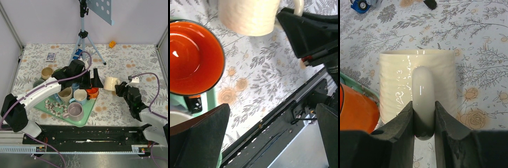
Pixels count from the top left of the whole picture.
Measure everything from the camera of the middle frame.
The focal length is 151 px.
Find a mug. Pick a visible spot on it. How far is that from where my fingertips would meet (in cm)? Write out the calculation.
Where the fingertips would meet: pixel (273, 104), depth: about 14.9 cm
Mug: pixel (249, 14), depth: about 21.5 cm
Ahead = object depth - fingertip depth = 21.5 - 14.9 = 6.6 cm
Right of the fingertips: about -3.6 cm
Down from the fingertips: about -12.1 cm
Total distance = sqrt(ahead^2 + right^2 + down^2) = sqrt(6.6^2 + (-3.6)^2 + (-12.1)^2) = 14.2 cm
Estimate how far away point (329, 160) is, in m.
0.114
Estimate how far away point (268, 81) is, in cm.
38.6
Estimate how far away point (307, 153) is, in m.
0.593
